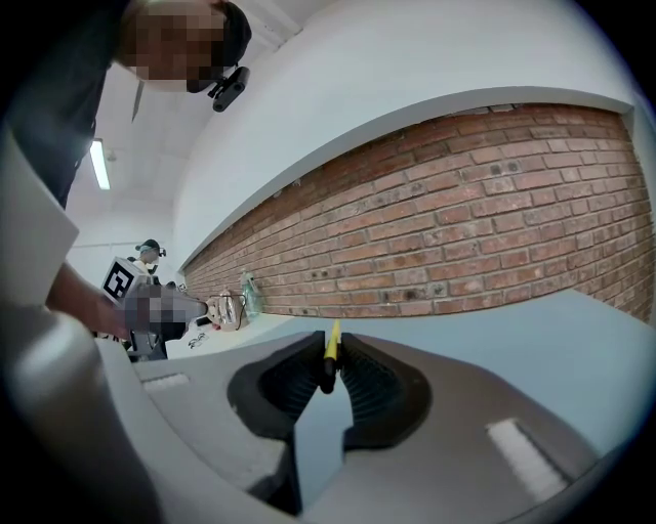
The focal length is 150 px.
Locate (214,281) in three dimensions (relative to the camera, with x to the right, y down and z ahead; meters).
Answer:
(-1.224, 0.231, 1.406)

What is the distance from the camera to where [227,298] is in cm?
70.2

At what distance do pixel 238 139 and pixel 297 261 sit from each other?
35.42 inches

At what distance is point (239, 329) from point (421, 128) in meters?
1.172

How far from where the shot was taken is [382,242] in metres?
0.533

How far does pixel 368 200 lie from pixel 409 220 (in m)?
0.166

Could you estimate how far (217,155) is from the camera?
3.109 feet

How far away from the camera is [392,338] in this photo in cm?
40.7

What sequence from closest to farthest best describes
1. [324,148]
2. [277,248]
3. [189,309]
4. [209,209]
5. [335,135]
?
1. [189,309]
2. [335,135]
3. [324,148]
4. [277,248]
5. [209,209]

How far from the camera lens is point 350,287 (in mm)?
615

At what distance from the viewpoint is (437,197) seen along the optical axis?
42.5cm

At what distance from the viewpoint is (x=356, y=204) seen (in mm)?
570

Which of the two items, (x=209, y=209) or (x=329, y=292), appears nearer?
(x=329, y=292)

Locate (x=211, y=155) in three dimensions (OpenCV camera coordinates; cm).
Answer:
(-107.0, -94.3, 102.9)

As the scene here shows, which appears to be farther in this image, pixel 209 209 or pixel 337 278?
pixel 209 209

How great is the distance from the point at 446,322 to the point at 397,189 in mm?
461

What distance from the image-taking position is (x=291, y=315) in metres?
0.811

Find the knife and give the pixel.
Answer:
(331, 353)
